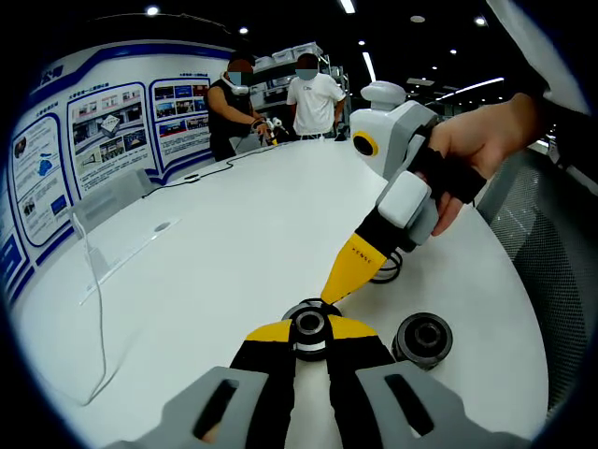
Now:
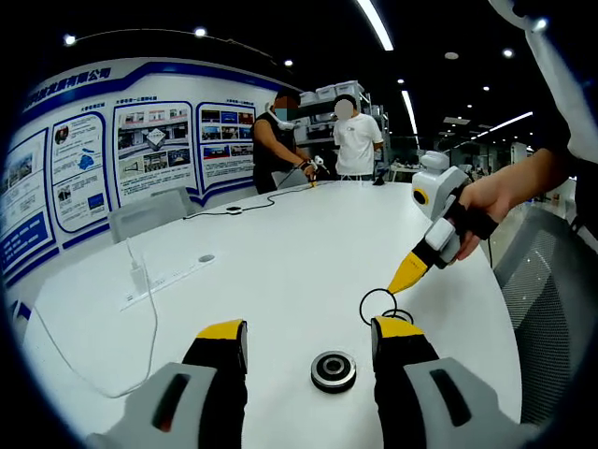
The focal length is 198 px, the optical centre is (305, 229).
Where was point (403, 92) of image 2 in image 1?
[364, 53]
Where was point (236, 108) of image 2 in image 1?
[190, 81]
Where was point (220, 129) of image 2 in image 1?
[175, 104]
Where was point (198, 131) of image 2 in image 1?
[152, 110]
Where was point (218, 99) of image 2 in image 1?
[171, 75]
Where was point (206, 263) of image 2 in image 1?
[160, 232]
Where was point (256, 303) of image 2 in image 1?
[212, 261]
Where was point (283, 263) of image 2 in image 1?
[242, 215]
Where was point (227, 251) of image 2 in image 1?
[183, 215]
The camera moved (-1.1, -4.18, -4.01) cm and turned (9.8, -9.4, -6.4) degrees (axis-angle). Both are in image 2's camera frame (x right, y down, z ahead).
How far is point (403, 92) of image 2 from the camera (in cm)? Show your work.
Match in image 1: (364, 53)
Lens distortion: too large to triangulate
Depth: about 330.2 cm
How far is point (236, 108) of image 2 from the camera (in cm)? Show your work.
Match in image 1: (190, 81)
Lens distortion: too large to triangulate
Depth: about 216.1 cm
